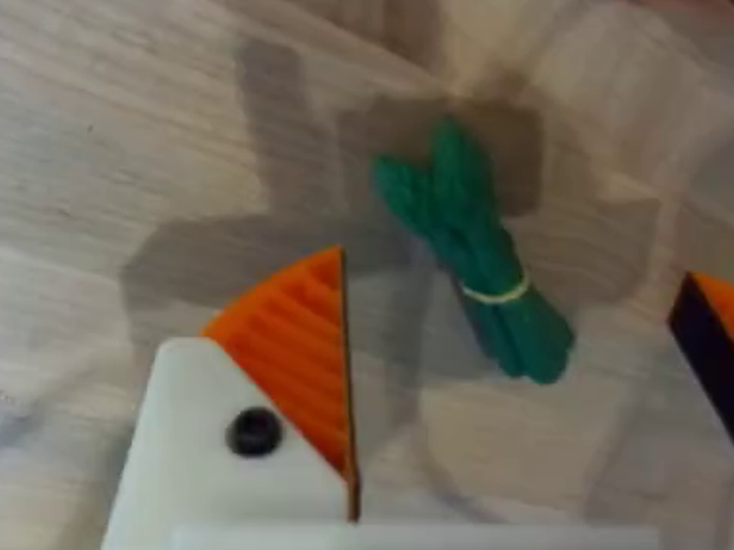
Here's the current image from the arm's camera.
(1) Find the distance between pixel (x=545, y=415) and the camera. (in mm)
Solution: Looks like 280 millimeters.
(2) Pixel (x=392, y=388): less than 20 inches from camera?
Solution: yes
